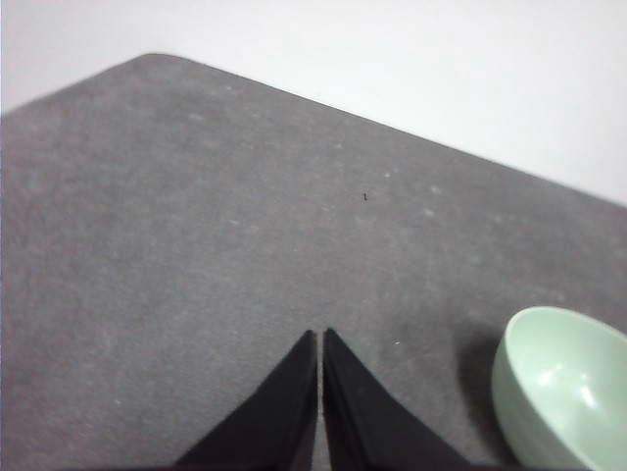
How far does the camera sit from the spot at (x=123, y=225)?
31.9 cm.
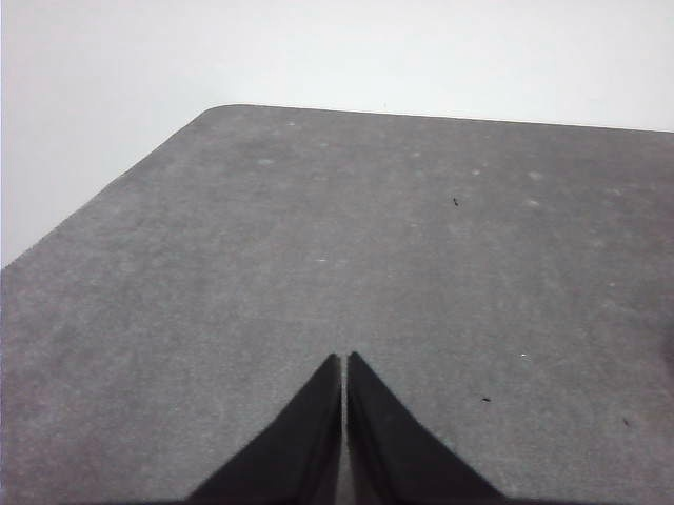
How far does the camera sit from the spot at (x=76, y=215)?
41.8 cm.
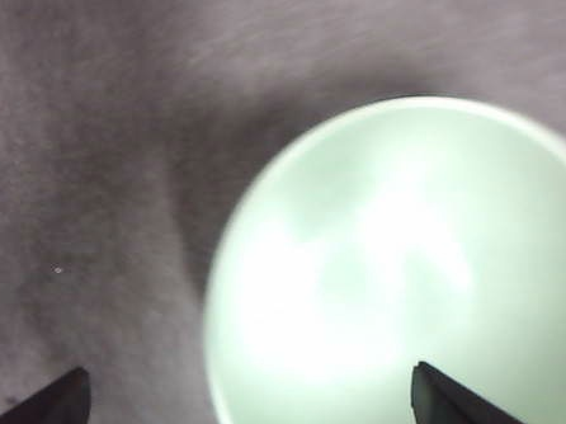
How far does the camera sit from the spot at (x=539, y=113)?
24.3 cm.
